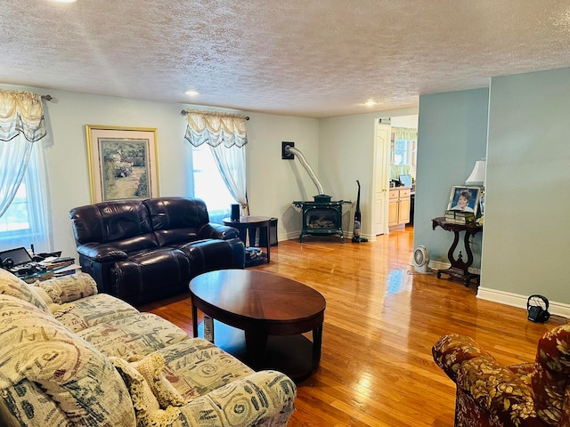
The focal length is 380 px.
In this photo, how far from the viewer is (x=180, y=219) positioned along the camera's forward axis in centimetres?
481

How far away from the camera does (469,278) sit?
4.32 m

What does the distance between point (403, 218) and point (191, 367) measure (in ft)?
22.7

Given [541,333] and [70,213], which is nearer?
[541,333]

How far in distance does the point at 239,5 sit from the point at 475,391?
6.74 feet

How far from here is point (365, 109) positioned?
6113 millimetres

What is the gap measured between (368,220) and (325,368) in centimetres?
456

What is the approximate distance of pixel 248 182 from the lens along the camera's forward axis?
20.7ft

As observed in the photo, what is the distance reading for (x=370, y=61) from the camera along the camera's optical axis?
3047mm

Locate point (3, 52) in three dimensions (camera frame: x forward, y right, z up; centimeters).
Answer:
(271, -201, 115)

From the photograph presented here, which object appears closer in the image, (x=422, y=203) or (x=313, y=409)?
(x=313, y=409)

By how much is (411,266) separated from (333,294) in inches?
64.3

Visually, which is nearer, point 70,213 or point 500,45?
point 500,45

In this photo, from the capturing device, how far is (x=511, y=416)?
1339 mm

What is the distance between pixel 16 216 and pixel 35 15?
272 centimetres

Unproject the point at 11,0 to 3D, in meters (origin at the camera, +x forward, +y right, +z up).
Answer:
(1.85, -1.33, 1.04)

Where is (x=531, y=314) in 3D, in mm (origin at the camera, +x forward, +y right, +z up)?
(3400, 2198, -902)

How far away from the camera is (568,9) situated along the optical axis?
6.62 feet

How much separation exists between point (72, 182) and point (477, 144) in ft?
15.6

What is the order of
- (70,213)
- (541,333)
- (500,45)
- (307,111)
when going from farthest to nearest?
(307,111), (70,213), (541,333), (500,45)

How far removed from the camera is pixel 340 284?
4449 mm

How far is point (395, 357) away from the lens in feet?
9.18

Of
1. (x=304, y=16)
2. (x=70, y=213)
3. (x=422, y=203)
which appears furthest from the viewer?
(x=422, y=203)
